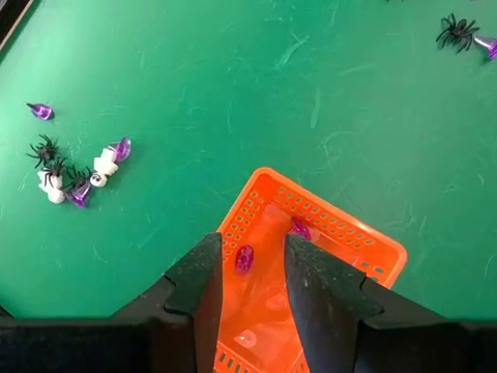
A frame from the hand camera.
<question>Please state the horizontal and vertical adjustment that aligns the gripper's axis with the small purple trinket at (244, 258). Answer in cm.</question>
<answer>right 1 cm, down 9 cm</answer>
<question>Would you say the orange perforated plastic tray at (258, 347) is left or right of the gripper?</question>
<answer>right</answer>
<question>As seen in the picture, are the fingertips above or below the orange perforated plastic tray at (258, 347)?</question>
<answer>above</answer>
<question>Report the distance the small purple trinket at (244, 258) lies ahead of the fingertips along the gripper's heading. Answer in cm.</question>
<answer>about 15 cm</answer>
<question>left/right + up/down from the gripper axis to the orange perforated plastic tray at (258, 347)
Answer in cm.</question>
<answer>right 2 cm, down 16 cm</answer>
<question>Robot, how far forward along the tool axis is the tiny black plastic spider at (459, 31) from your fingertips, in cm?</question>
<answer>about 21 cm</answer>
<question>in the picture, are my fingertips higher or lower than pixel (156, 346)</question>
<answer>higher</answer>
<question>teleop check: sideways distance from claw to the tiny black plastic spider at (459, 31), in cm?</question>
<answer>right 19 cm</answer>
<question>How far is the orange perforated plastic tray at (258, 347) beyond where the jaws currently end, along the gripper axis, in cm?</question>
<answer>about 11 cm</answer>
